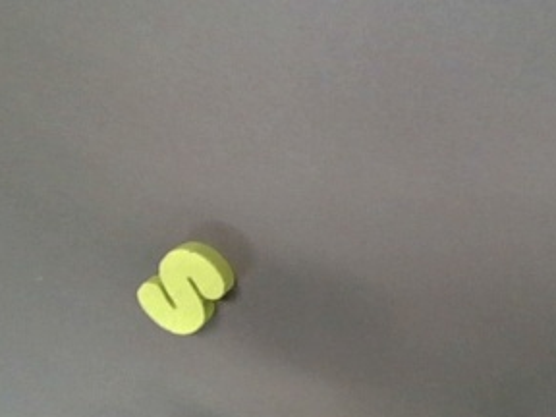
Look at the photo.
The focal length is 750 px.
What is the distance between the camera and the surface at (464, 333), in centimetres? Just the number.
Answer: 19.6
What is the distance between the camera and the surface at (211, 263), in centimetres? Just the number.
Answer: 20.1
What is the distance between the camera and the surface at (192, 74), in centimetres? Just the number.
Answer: 20.0
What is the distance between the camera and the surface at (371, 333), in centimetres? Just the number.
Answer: 20.2
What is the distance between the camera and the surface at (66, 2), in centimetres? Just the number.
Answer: 20.5
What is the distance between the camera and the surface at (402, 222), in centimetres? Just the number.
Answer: 19.4
